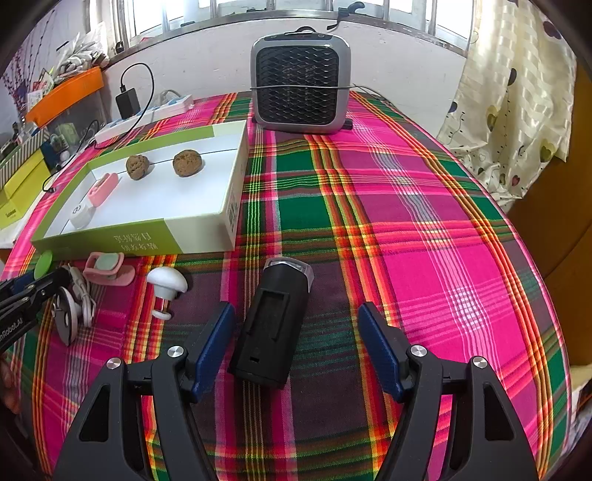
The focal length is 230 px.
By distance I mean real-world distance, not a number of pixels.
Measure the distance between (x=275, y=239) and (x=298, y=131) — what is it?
0.172 m

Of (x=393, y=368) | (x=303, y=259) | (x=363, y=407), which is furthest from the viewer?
(x=303, y=259)

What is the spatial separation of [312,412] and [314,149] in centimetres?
23.5

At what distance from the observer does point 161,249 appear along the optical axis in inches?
5.44

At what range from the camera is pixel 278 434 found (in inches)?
3.22

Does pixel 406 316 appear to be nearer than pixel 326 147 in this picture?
Yes

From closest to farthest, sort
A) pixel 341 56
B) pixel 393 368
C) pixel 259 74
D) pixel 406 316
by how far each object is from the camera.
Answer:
pixel 393 368, pixel 406 316, pixel 341 56, pixel 259 74

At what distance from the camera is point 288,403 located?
3.64 inches

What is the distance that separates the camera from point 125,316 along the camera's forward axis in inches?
4.57

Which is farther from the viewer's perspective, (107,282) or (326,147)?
(326,147)

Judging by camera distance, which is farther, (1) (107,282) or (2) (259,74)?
(2) (259,74)

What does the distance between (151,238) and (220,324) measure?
8.0cm

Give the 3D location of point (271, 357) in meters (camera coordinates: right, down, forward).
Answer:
(-0.010, 0.047, 0.090)

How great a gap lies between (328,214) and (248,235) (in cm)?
6.2

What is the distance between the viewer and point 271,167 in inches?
8.26

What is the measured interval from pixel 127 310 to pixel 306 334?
0.389ft

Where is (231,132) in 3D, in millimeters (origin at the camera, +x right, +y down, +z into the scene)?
(-67, -123, 213)

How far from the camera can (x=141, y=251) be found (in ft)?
0.451

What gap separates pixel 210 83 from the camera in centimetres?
44.1

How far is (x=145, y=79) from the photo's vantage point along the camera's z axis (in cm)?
39.3

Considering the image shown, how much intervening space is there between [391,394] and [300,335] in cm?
6.0

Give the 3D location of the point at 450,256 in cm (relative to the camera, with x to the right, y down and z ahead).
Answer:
(11.9, 0.6, 14.4)

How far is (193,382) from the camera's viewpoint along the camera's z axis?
0.209 ft
